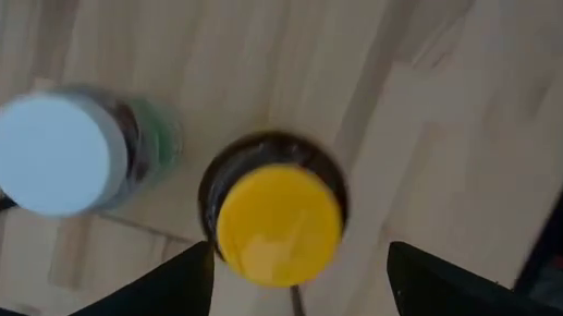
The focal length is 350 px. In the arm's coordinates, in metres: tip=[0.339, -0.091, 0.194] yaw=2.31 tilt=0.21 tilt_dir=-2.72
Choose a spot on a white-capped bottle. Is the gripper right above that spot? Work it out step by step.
White-capped bottle: at (56, 153)
Spot straight below the gripper: (296, 239)
Gap right in the picture ≈ -0.096 m
Gap up in the picture ≈ 0.033 m
Picture right, in the arm's axes = (cos(yaw), sin(yaw)) = (cos(2.31), sin(2.31)) = (-0.674, 0.739)
Picture up, in the arm's axes = (-sin(yaw), cos(yaw)) = (-0.739, -0.674)
Move = gap right × picture right + gap up × picture up = -0.096 × (-0.674, 0.739) + 0.033 × (-0.739, -0.674) = (0.040, -0.093) m
New position = tip + move = (0.339, -0.091) + (0.040, -0.093) = (0.379, -0.184) m
Length of the move = √(0.040² + (-0.093)²) = 0.101 m
Lined up (within 0.02 m)? 0.101 ≥ 0.02, so no
